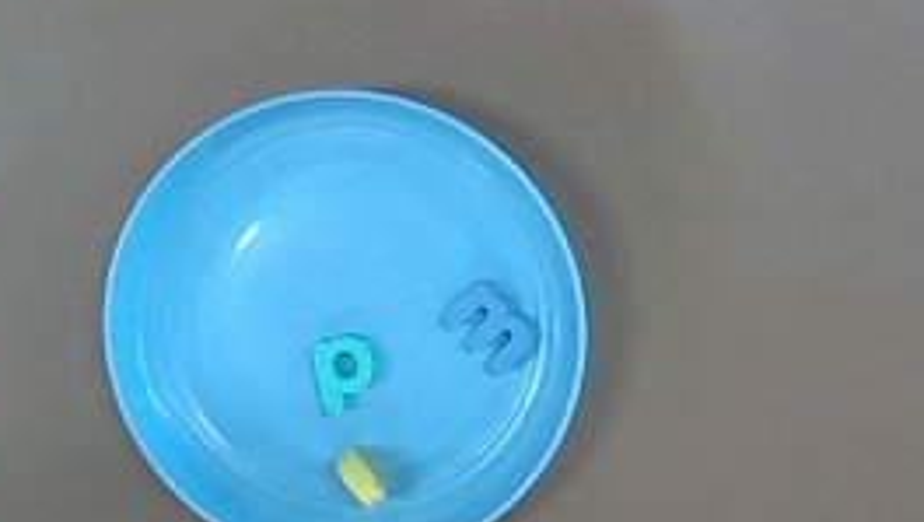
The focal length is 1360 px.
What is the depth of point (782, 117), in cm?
56.3
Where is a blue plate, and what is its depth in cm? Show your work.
Position in the image: (344, 275)
Edges: (106, 329), (586, 329)
Apparent span = 586 - 106 = 480 px
True span ≈ 19.7 cm
Depth = focal length × true span / apparent span = 1360 × 19.7 / 480 = 55.8 cm
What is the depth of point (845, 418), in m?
0.579
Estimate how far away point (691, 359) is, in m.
0.577
